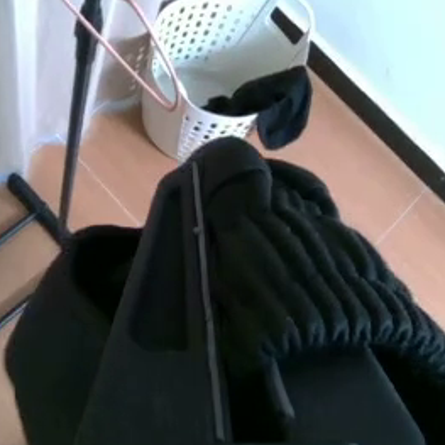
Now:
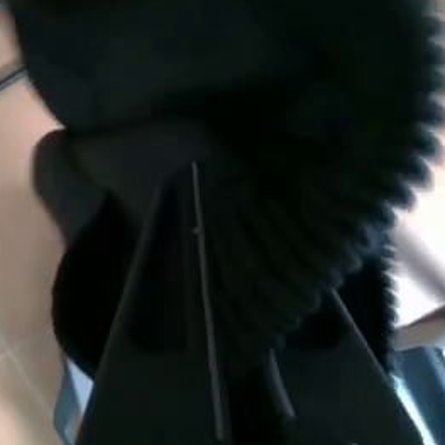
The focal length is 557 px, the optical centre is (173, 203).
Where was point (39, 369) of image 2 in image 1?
out of view
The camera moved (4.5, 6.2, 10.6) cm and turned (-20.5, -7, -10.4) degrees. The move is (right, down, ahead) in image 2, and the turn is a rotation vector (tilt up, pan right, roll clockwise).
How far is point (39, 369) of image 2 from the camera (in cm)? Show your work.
Match in image 1: out of view, so can't triangulate
Estimated depth ~ 120.6 cm
